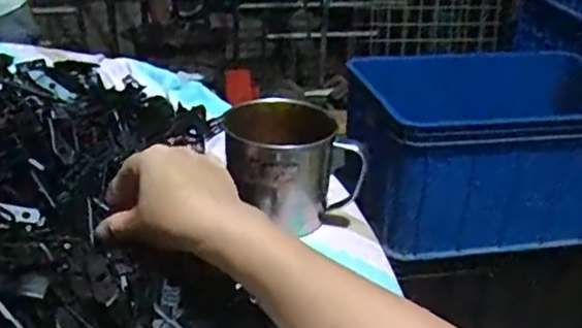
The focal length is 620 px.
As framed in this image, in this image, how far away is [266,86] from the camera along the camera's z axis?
2797mm

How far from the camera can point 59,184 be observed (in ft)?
1.484

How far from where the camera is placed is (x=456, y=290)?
5.535ft

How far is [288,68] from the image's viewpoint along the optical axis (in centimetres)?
273.2

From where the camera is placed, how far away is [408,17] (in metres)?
2.670

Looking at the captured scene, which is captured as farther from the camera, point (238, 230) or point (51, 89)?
point (51, 89)

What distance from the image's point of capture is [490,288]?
1619 millimetres

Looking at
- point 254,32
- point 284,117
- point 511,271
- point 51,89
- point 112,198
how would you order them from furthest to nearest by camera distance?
point 254,32 > point 511,271 > point 51,89 > point 284,117 > point 112,198

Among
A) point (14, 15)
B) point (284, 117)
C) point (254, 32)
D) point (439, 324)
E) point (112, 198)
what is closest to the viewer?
point (439, 324)

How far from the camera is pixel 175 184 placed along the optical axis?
0.396 m

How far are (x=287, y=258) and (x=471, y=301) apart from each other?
1.445 meters

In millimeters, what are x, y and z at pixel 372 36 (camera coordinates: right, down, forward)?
(365, -574, 2779)

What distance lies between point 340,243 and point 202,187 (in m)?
0.162

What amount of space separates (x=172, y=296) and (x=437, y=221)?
127.1 centimetres

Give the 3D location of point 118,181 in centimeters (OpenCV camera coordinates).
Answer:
(-12.8, 1.3, 45.8)

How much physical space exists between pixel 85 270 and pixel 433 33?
2.632m

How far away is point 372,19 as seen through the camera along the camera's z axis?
277.4 cm

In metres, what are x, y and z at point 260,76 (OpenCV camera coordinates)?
(-0.139, -0.397, 2.812)

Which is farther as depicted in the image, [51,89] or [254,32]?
[254,32]

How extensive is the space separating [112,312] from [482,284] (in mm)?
1418

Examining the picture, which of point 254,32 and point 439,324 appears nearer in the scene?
point 439,324

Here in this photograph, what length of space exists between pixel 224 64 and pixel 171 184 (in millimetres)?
2539

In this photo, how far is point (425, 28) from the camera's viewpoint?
8.932ft
